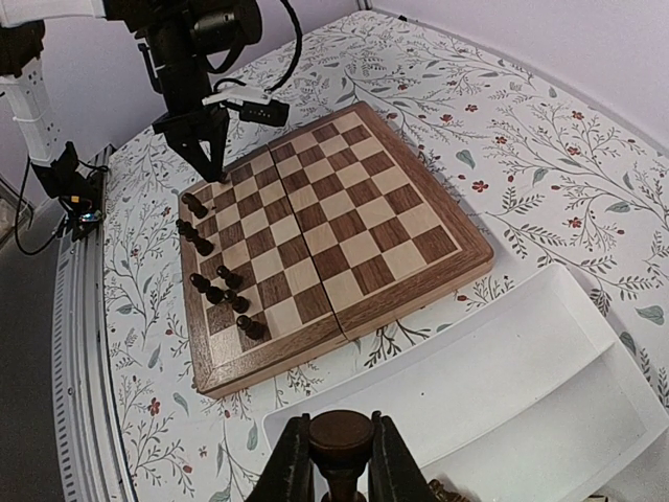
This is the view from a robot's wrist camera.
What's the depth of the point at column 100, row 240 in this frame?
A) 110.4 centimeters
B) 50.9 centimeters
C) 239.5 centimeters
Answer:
B
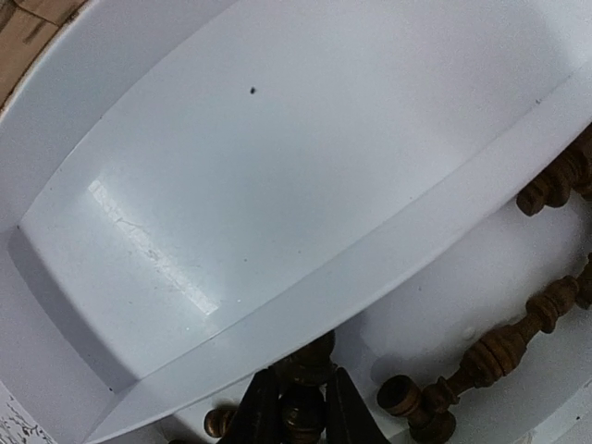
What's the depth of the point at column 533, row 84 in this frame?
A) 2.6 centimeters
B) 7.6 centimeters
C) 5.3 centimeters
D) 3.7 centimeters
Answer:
B
